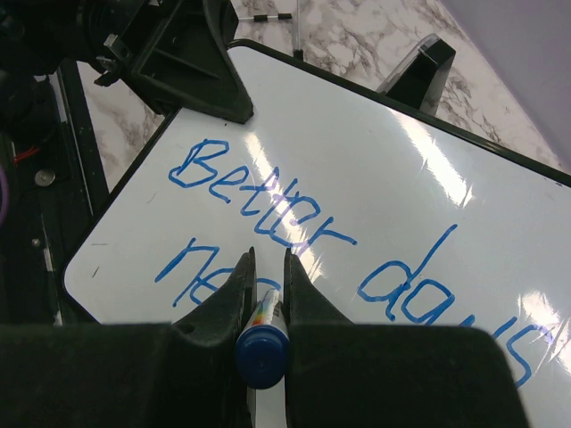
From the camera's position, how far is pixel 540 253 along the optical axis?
0.182 meters

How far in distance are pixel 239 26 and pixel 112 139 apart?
0.319 meters

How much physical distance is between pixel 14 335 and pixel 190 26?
0.254 m

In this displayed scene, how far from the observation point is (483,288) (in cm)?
18.0

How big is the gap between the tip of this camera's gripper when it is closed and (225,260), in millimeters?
58

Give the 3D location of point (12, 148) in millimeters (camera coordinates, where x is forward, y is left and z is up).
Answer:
(542, 432, 106)

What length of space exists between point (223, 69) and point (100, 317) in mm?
170

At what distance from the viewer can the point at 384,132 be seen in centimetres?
20.4

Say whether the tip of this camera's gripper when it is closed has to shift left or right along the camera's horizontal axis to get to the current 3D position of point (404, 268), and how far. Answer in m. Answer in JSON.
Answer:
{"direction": "right", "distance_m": 0.068}

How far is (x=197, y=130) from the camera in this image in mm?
229

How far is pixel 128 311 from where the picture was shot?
0.201 meters

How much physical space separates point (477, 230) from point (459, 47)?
62.8 cm

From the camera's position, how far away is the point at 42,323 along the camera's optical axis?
0.459 metres

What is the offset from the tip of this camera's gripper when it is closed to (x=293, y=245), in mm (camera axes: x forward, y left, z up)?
(46, -9, 3)

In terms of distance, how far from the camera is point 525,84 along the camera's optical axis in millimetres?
609

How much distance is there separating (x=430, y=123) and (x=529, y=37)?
1.791 feet

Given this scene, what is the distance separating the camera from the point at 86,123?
57.5cm

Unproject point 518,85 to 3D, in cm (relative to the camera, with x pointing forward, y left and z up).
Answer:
(62.1, -41.4, 23.5)

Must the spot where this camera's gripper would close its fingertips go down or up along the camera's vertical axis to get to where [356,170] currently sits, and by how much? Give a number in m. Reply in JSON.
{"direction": "up", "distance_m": 0.045}

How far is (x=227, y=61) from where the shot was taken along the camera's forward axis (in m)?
0.223

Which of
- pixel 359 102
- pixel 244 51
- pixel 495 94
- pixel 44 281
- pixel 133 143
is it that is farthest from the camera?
pixel 495 94

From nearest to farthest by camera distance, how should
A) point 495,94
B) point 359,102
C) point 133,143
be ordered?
point 359,102
point 133,143
point 495,94

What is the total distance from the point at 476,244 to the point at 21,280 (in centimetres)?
55.6

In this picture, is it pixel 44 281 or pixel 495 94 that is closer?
pixel 44 281

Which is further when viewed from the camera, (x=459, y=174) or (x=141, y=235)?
(x=141, y=235)

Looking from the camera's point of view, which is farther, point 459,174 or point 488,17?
point 488,17

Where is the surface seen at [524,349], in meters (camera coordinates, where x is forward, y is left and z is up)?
(0.173, -0.118, -0.067)
